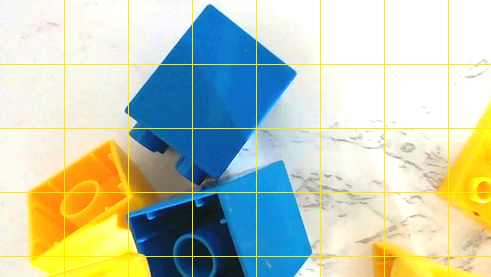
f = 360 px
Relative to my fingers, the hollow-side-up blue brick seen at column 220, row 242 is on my left.
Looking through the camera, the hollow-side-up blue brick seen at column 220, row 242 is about ten centimetres away.
